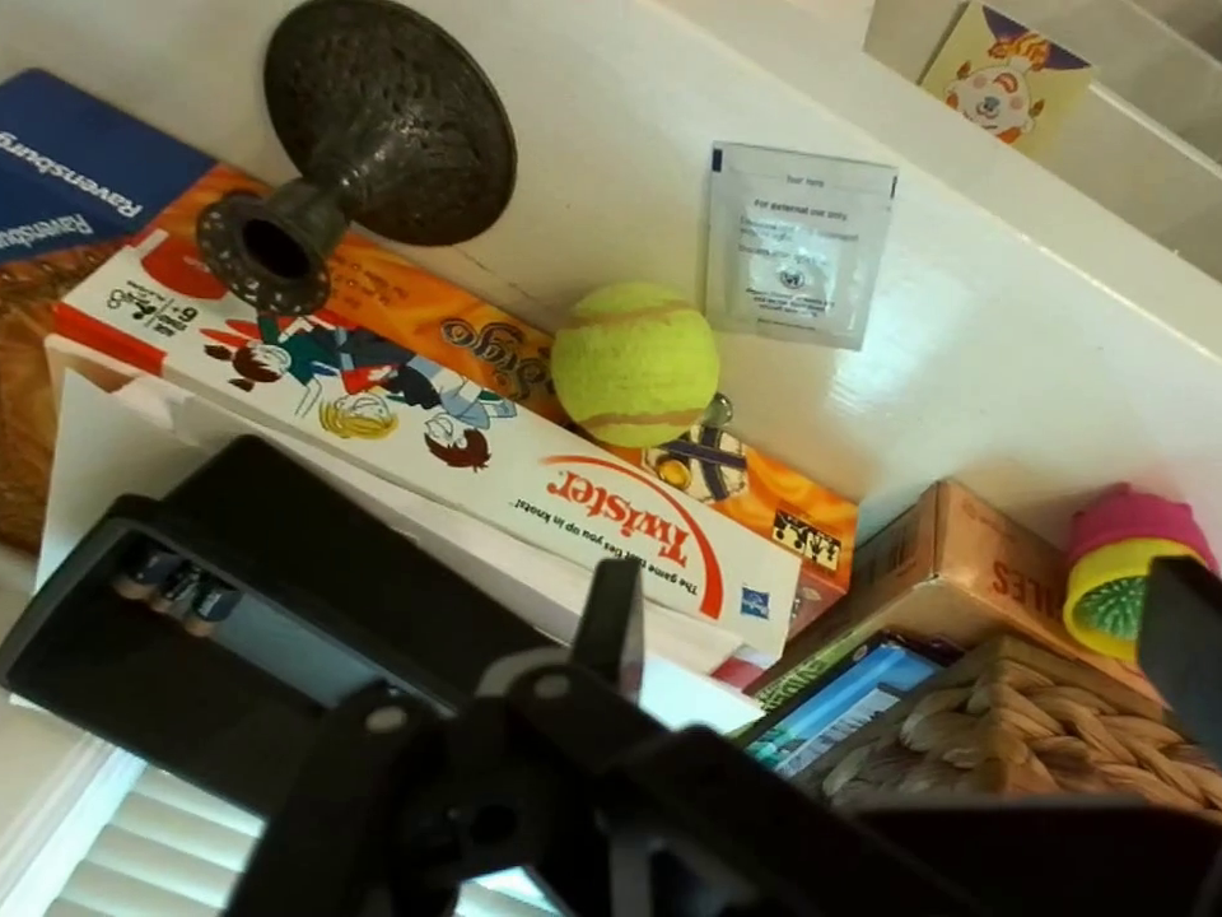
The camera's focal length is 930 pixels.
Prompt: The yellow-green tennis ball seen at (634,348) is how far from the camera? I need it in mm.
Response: I'd say 325 mm.

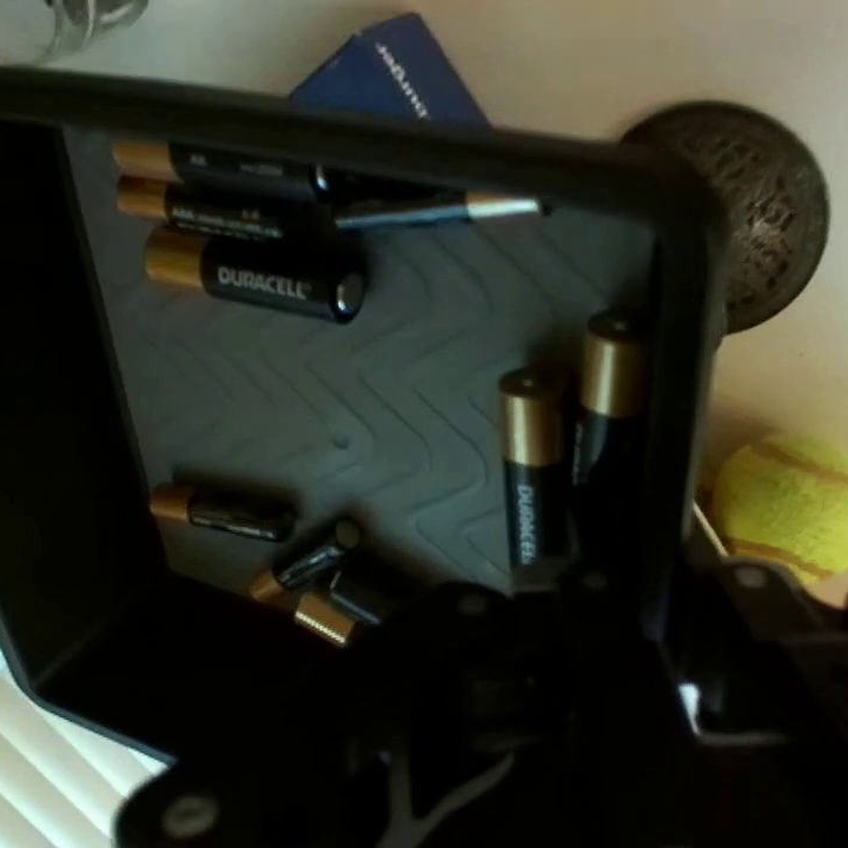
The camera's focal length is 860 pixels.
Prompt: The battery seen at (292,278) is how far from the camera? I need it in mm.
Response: I'd say 171 mm.

